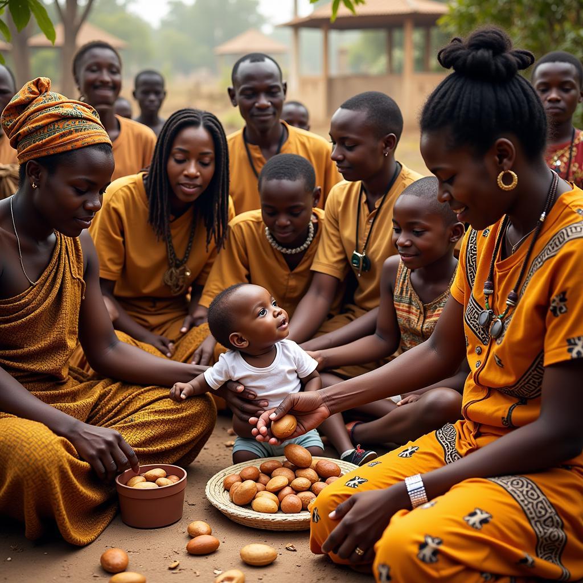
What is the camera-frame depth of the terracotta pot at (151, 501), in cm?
326.4
